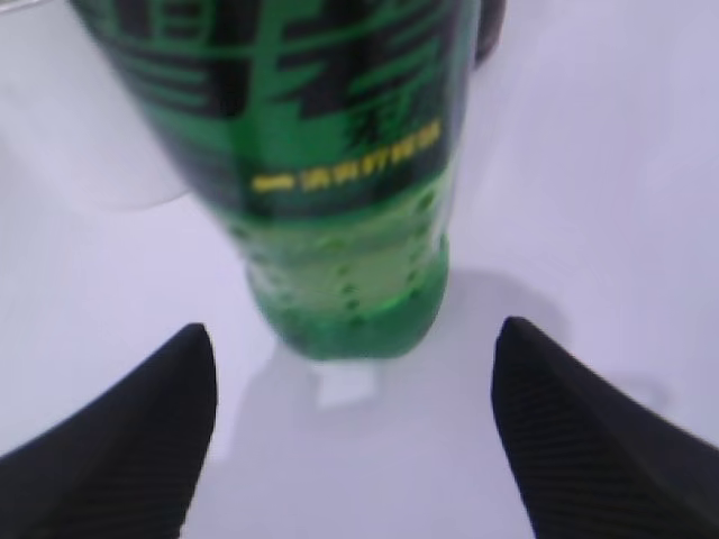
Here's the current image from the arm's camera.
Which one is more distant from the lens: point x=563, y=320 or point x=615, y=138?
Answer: Point x=615, y=138.
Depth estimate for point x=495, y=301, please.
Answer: 0.174m.
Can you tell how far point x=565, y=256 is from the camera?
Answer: 0.181m.
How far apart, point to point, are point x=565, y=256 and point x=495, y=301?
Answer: 0.029m.
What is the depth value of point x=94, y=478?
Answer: 0.069m.
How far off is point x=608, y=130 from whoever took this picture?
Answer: 0.218m.
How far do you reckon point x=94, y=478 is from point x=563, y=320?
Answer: 0.136m.
